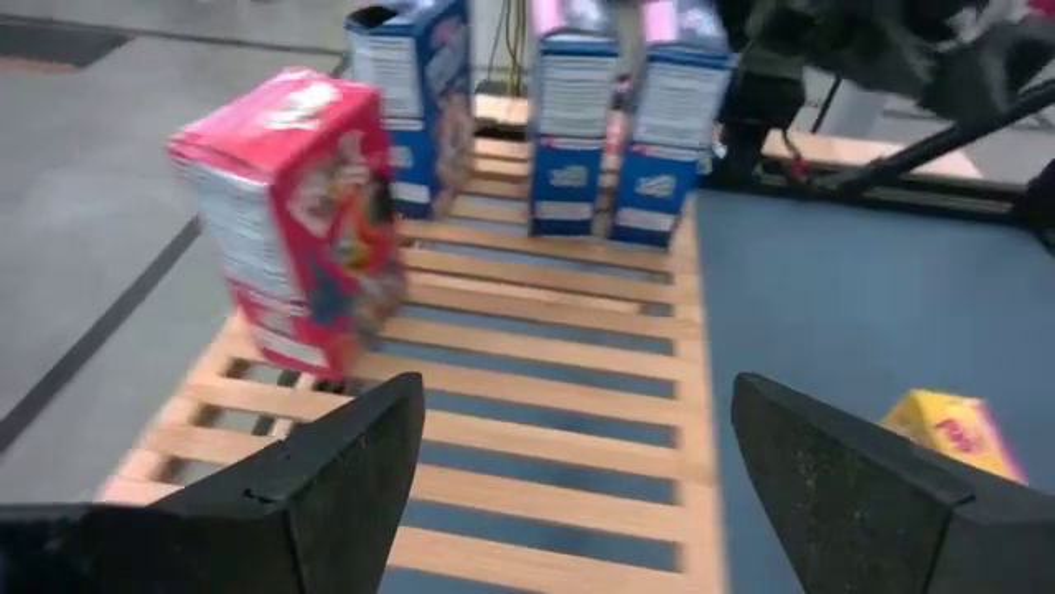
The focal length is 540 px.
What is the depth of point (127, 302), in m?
1.640
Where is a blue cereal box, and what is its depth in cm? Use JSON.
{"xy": [572, 71], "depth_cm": 26.3}
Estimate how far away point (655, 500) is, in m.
0.238
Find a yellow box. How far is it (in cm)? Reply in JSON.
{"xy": [943, 419], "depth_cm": 31.5}
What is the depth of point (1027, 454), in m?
0.446
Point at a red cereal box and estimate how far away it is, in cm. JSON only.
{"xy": [284, 157], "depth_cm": 18.2}
